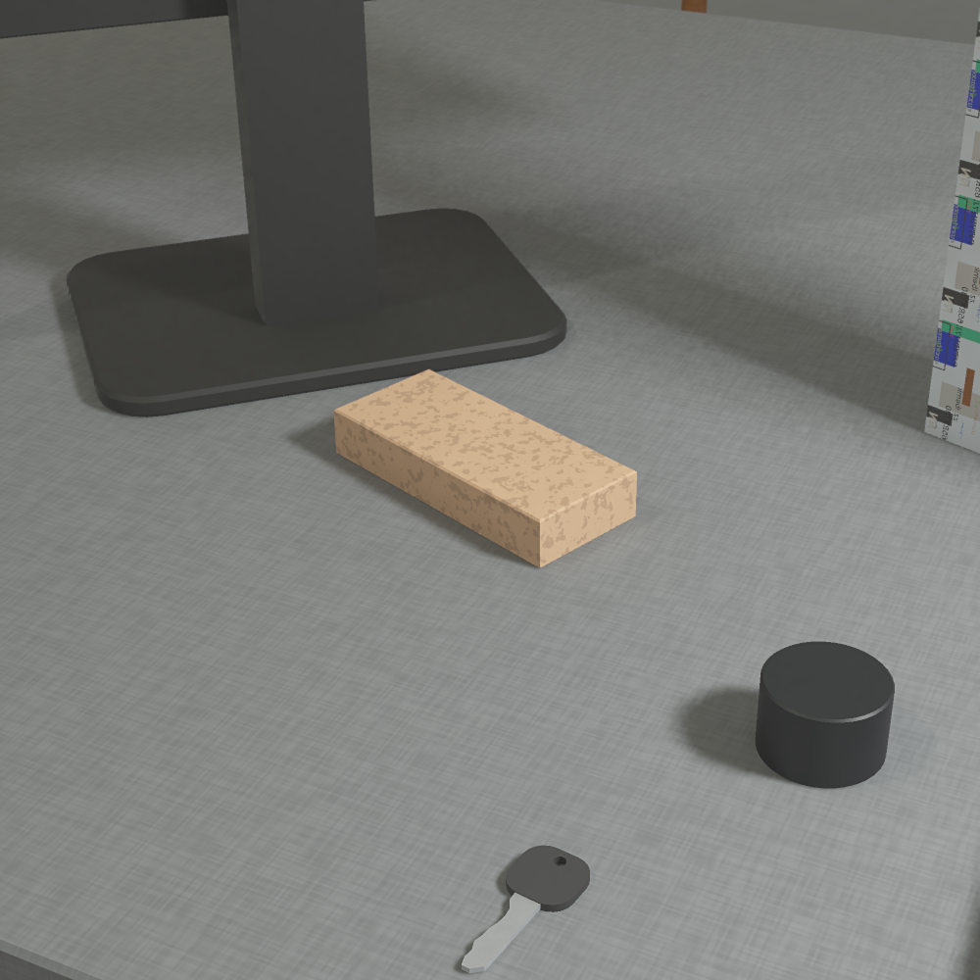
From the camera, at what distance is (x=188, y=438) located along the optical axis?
2.437 ft

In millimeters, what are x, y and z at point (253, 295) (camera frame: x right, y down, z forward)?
(-115, -94, 843)

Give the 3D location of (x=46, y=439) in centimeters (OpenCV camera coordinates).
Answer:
(-19.0, -2.2, 74.4)

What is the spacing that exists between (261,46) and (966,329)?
32.0 cm

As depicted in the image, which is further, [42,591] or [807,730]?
[42,591]

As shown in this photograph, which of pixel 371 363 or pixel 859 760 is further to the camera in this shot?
pixel 371 363

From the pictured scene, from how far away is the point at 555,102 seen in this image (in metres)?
1.113

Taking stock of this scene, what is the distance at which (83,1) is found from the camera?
741 millimetres

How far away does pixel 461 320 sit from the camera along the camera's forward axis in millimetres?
815

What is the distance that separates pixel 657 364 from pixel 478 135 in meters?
0.320

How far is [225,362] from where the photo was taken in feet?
2.566

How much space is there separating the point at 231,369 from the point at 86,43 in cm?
56.0

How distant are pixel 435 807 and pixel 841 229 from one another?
498mm

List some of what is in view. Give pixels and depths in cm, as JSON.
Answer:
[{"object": "key", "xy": [530, 897], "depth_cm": 50.2}, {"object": "box", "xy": [486, 465], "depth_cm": 67.6}]

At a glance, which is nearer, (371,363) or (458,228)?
(371,363)

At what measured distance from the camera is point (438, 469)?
678mm

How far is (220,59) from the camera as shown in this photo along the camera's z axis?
47.30 inches

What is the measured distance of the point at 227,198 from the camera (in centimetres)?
97.9
